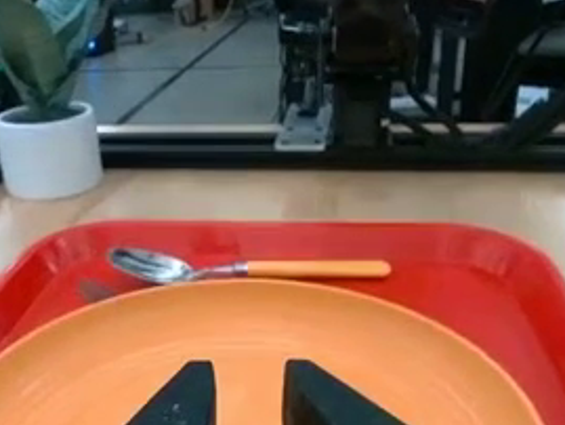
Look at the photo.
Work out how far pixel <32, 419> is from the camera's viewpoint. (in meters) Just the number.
0.301

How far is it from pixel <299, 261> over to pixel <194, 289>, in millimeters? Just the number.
123

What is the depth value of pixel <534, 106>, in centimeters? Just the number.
67.3

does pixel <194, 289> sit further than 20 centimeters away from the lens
Yep

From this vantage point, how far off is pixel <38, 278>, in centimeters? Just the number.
45.7

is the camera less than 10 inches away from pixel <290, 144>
Nope

